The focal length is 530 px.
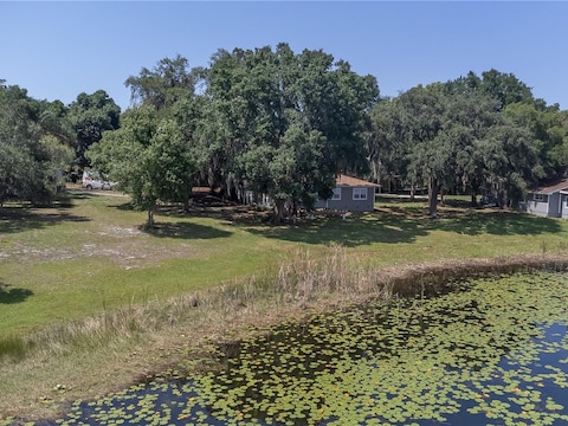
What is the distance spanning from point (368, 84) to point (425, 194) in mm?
27360

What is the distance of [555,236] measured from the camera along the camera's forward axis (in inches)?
1313

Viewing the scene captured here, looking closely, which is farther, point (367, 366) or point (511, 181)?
point (511, 181)

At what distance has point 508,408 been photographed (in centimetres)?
996

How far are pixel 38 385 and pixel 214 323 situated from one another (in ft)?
16.7

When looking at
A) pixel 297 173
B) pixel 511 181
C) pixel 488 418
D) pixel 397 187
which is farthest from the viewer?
pixel 397 187

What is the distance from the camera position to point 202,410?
1023 cm

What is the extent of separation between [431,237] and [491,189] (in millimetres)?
12465

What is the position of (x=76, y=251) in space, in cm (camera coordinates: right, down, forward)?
(-909, 169, 2378)

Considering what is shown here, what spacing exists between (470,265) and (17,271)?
19428mm

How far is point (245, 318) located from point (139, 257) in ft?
30.7

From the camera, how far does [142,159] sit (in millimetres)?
28587

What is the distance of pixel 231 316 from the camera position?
15.9 metres

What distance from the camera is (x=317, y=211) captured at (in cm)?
4166

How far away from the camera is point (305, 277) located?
61.0 ft

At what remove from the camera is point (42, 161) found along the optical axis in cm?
3888

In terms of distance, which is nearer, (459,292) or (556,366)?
(556,366)

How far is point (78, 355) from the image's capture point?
41.9 ft

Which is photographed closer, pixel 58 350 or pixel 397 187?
pixel 58 350

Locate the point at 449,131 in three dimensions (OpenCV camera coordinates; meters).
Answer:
(11.88, -5.84, 37.08)

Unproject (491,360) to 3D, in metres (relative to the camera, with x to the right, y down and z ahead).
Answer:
(5.10, 3.62, 12.57)

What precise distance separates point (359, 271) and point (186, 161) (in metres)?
14.0

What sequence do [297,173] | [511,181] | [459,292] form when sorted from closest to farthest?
[459,292]
[297,173]
[511,181]
